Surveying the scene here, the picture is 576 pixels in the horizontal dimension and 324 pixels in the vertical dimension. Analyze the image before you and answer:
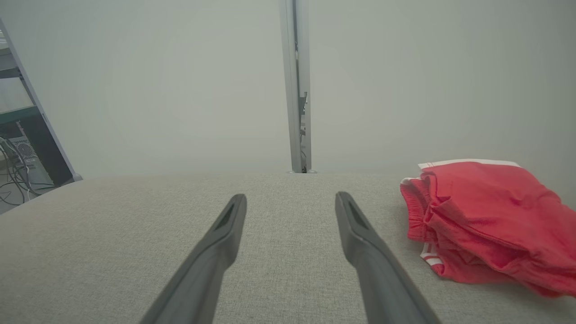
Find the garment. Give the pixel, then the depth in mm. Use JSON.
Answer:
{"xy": [485, 220], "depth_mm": 198}

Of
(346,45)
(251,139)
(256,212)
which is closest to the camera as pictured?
(256,212)

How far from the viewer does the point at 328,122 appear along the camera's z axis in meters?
0.71

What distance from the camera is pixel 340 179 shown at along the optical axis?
1.447 feet

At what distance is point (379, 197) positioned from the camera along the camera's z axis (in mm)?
365

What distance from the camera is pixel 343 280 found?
8.86 inches

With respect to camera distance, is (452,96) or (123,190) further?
(452,96)

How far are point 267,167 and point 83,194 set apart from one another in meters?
0.50

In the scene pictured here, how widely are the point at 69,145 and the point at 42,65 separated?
0.30 m

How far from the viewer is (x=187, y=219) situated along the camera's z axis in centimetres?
34.1

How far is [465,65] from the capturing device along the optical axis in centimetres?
58.3

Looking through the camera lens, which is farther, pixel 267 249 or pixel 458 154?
pixel 458 154

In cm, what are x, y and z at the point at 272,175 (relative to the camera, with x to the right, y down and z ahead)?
(-3.2, -0.9, 48.7)

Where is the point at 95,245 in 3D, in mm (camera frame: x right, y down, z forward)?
(-266, 92, 301)

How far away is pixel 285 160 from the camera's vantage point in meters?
0.79

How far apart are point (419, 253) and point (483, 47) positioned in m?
0.65

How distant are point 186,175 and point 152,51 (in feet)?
1.49

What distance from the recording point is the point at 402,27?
1.873 ft
